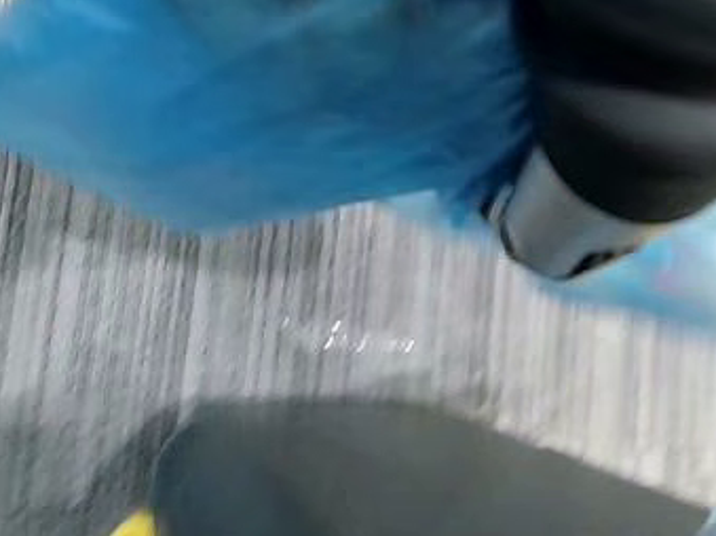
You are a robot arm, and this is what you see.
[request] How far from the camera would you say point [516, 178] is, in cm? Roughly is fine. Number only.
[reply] 9
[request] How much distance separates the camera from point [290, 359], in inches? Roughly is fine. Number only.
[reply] 23
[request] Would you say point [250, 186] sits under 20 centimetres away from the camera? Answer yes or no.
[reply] Yes
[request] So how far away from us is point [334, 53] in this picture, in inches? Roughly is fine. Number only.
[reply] 4
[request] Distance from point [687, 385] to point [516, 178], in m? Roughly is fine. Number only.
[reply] 0.80
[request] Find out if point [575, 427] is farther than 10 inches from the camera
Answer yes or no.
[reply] Yes
